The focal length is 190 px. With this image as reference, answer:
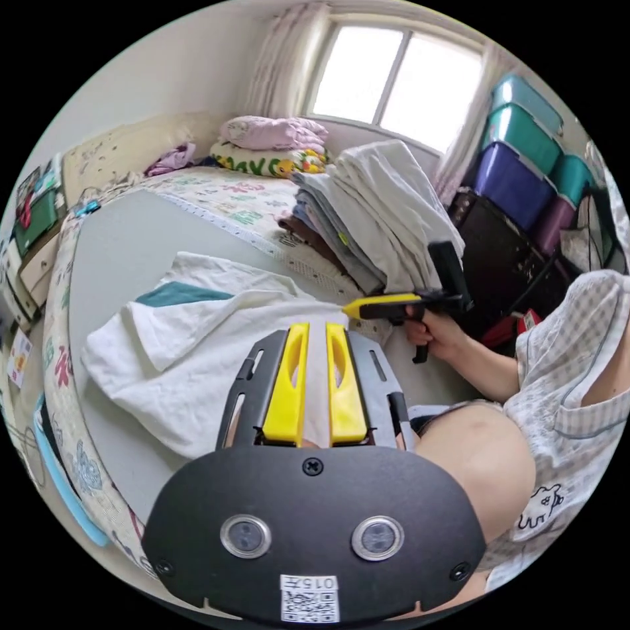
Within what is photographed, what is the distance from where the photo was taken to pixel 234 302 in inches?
10.17

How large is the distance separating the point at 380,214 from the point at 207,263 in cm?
36.8

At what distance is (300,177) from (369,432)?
52.5 cm

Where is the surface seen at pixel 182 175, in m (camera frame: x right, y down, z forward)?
(-0.975, -1.028, 0.928)

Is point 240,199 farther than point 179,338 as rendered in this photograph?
Yes

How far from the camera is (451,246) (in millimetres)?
205

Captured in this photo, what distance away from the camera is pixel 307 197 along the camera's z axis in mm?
425

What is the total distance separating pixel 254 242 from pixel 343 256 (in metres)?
0.223

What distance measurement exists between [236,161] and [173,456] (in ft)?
5.538

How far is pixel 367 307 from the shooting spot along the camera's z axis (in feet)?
0.896

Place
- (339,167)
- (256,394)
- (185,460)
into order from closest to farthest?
(256,394)
(185,460)
(339,167)

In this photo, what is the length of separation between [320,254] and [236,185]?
75.9 centimetres

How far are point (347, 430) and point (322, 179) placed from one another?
1.589 ft

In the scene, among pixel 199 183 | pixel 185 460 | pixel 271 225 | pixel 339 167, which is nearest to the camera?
pixel 185 460

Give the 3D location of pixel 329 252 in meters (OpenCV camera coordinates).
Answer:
(0.037, -0.162, 0.465)

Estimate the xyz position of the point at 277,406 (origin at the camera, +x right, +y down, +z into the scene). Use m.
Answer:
(-0.015, 0.037, 0.069)

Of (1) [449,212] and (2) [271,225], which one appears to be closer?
(2) [271,225]

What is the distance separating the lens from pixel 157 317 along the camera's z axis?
0.722 feet

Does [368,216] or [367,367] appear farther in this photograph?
[368,216]

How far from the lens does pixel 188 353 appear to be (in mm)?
206

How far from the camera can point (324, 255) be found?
468 mm

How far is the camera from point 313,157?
105.0 centimetres

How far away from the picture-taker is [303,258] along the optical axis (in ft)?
1.449
